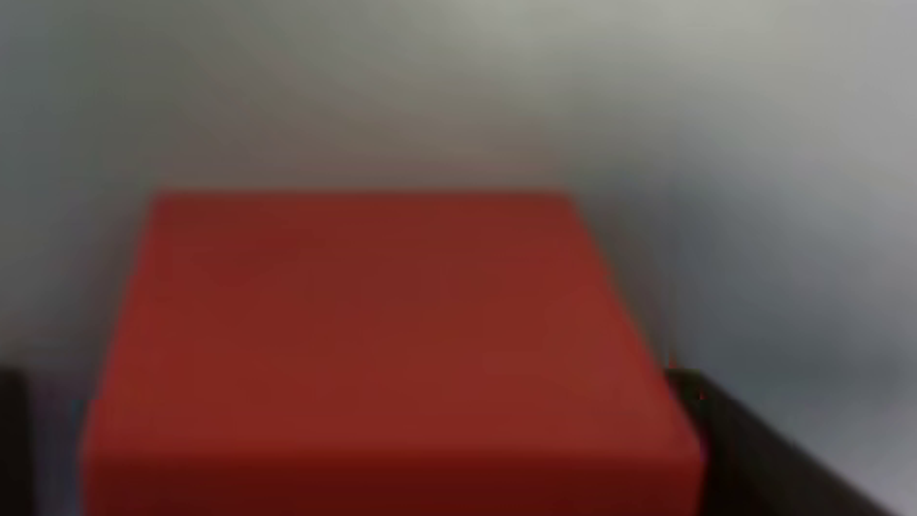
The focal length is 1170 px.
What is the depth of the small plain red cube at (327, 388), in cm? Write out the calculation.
Real size ≈ 4.2 cm
Opposite edges: (97, 388), (667, 388)
Size in the image = 667 - 97 = 570 px
Depth = focal length * real size / size in the image = 1170 * 4.2 / 570 = 8.6 cm
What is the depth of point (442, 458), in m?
0.079
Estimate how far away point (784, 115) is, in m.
0.115
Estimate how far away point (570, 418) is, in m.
0.083
